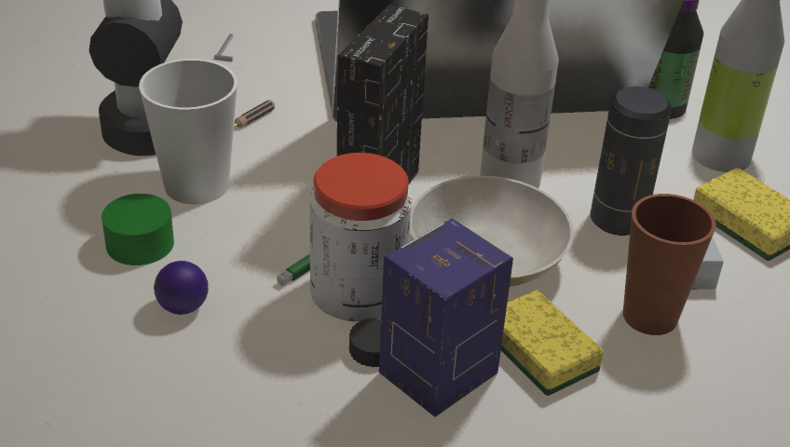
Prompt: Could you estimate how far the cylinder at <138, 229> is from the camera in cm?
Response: Roughly 99.7 cm

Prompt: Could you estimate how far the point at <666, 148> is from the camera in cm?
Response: Roughly 119.0 cm

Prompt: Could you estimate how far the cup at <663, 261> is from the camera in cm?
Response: Roughly 90.9 cm

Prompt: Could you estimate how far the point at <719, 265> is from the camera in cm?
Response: Roughly 100.0 cm

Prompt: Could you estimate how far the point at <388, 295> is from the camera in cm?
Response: Roughly 86.2 cm

